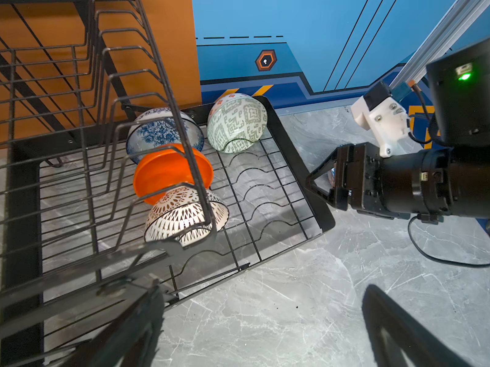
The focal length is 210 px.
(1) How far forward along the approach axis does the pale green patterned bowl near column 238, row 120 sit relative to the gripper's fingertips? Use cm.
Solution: Roughly 29.6 centimetres.
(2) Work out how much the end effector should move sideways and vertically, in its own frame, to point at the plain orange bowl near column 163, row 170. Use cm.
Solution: Left: 13.9 centimetres, then down: 3.0 centimetres.
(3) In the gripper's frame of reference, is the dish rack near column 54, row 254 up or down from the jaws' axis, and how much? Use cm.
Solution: Down: 13.9 centimetres.
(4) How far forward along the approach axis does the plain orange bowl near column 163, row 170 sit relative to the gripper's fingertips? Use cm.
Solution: Roughly 20.5 centimetres.
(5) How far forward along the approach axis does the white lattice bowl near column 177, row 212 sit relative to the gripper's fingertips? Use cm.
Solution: Roughly 14.5 centimetres.
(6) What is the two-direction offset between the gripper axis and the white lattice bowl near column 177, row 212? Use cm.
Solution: Left: 10.2 centimetres, then down: 5.6 centimetres.
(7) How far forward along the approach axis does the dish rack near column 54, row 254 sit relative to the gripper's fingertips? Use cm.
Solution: Roughly 16.6 centimetres.
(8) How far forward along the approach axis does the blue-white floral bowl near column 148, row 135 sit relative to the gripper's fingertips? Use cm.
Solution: Roughly 23.1 centimetres.
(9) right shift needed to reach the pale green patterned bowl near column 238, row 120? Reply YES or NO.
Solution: NO.
